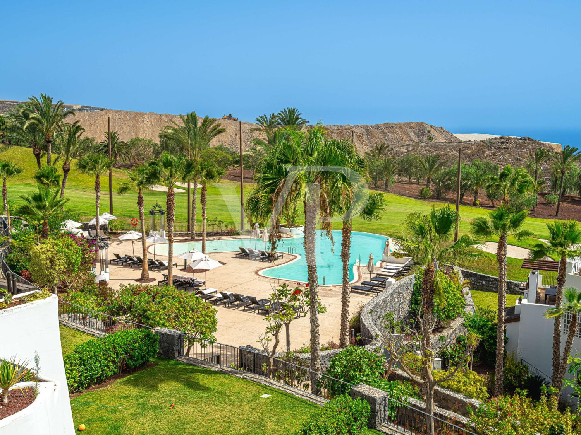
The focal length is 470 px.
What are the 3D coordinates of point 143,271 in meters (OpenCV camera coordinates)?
(-8.03, 2.93, 25.88)

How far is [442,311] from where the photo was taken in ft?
72.5

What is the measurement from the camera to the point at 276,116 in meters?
45.8

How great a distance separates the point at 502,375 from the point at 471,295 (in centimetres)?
1234

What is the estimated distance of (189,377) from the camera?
13664 mm

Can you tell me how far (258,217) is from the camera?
13516 millimetres

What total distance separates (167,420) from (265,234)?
23454 mm

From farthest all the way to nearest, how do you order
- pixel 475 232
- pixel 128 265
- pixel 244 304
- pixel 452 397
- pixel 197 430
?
pixel 128 265 → pixel 244 304 → pixel 475 232 → pixel 452 397 → pixel 197 430

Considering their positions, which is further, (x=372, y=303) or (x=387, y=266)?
(x=387, y=266)

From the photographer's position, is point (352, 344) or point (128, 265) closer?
point (352, 344)

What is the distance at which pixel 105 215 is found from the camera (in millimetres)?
38219

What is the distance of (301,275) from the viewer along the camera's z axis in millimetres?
29797

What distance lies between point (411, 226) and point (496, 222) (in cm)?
460

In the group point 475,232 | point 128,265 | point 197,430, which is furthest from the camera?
point 128,265

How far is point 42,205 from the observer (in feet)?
73.9

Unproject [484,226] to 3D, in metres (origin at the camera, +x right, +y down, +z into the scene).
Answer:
(6.99, 0.32, 17.09)

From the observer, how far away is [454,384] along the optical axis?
14953 mm

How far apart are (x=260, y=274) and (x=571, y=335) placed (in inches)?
648

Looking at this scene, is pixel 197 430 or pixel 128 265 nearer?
pixel 197 430

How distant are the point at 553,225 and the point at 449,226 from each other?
7109 millimetres

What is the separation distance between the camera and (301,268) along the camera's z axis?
31062 millimetres

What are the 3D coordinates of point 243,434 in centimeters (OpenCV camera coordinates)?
(-106, 494, 1081)

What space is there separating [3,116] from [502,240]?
73282mm
